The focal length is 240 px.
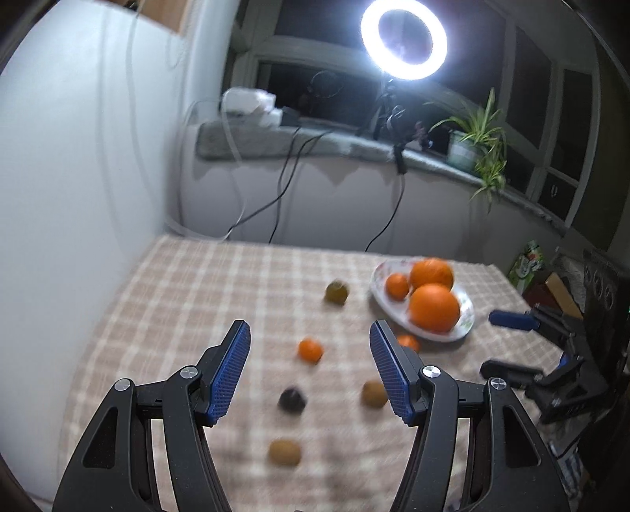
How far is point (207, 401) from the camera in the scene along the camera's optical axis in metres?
0.064

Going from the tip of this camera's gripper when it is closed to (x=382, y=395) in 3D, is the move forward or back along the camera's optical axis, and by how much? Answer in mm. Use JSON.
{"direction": "forward", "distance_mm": 71}

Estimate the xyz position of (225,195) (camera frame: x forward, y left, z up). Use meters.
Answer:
(0.511, 0.192, 0.149)

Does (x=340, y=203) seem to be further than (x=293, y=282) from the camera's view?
Yes

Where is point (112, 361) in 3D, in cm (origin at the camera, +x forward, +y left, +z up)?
(18.2, 21.7, -11.0)

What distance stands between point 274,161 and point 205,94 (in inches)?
11.81

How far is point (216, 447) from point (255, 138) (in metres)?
0.504

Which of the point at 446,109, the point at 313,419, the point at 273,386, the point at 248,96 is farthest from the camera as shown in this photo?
the point at 446,109

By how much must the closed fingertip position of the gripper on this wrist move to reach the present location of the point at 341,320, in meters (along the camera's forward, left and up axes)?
(0.181, -0.042, -0.042)

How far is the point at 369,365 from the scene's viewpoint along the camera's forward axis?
256 millimetres

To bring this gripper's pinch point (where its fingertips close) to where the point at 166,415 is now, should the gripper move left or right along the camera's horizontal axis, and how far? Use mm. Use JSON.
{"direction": "left", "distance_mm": 42}

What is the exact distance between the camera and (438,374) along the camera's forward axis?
0.234ft

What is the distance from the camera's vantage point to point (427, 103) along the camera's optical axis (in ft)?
3.386

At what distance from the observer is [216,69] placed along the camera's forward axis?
0.494 m

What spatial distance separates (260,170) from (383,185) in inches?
11.24

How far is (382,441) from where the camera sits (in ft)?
0.579

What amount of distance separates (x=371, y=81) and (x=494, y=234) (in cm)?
98.5

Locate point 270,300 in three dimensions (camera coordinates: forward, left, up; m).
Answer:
(0.318, 0.053, -0.052)

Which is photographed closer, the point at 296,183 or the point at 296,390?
the point at 296,390

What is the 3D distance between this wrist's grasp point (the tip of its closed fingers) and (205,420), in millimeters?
80

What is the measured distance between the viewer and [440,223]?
60.9 cm

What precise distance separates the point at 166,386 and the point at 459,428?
287 mm

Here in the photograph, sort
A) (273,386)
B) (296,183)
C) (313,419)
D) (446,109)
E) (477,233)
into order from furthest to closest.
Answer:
(446,109), (477,233), (296,183), (273,386), (313,419)

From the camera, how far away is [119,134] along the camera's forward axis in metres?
0.215

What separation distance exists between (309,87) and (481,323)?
1257 mm

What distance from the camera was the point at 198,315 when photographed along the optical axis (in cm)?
27.1

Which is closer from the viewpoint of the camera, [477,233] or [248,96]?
[248,96]
